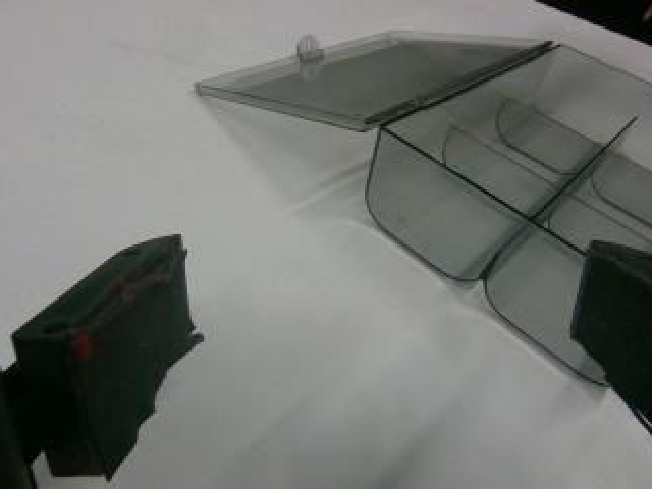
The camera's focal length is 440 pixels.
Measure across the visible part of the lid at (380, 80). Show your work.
Physical size ≈ 15.5 cm
Edge pixels: (198, 90), (489, 75)
Size in pixels = √((489 - 198)² + (90 - 75)²) = 291 px
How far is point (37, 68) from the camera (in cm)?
24.0
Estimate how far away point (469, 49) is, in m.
0.357
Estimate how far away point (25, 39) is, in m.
0.258
